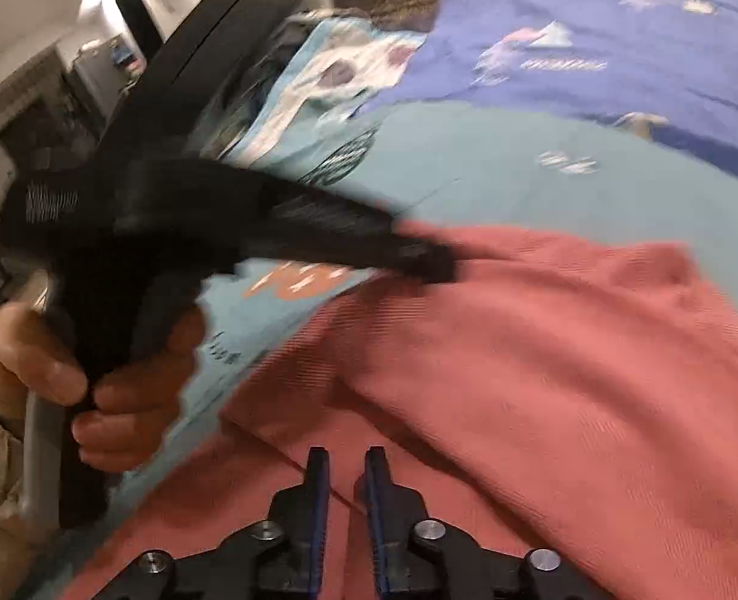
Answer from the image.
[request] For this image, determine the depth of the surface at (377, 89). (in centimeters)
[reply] 77.5
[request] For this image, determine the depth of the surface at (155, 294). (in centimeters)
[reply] 10.1
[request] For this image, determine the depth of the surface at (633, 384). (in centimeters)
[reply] 11.2
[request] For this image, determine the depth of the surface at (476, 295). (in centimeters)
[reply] 16.0
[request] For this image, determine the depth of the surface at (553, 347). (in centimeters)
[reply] 13.2
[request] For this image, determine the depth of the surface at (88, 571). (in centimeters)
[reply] 10.6
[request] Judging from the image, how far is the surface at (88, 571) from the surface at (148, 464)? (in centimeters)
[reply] 7.0
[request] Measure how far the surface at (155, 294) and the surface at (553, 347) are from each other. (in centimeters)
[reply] 14.2
